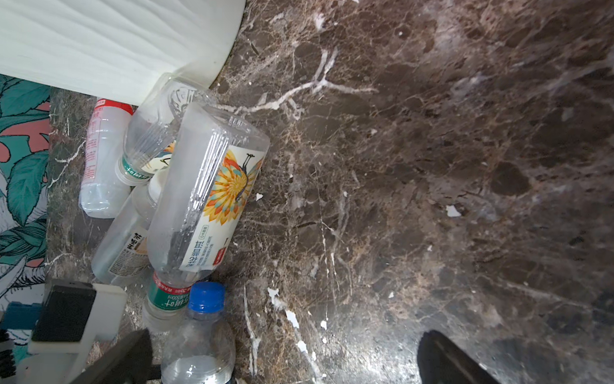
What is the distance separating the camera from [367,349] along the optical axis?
190 mm

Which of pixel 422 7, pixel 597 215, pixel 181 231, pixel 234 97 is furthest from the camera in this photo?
pixel 234 97

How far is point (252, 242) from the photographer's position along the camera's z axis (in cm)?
24.7

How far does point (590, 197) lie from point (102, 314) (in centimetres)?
28.3

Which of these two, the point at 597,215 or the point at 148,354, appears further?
the point at 597,215

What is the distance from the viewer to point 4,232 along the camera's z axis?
1.713ft

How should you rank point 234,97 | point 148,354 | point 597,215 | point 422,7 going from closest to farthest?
1. point 148,354
2. point 597,215
3. point 422,7
4. point 234,97

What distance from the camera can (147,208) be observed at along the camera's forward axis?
25.2 centimetres

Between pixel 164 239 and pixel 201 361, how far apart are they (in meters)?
0.10

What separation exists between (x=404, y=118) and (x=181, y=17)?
0.20 m

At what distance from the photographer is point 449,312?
16.7 centimetres

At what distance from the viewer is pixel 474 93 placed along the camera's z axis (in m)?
0.17

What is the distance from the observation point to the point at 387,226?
7.37 inches

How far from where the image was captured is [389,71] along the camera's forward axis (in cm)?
19.1

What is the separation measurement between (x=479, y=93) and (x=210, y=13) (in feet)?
0.72

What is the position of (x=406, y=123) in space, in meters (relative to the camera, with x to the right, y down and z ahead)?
(0.064, -0.042, 0.184)

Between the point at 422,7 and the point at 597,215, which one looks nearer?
the point at 597,215

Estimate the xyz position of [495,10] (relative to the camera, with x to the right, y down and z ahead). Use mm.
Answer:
(106, -96, 163)

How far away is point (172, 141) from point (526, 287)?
10.31 inches

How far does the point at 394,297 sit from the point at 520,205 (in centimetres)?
8.6

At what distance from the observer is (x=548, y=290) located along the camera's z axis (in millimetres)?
147

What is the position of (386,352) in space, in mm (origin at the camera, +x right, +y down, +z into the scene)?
(51, 98, 184)

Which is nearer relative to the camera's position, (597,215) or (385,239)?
(597,215)
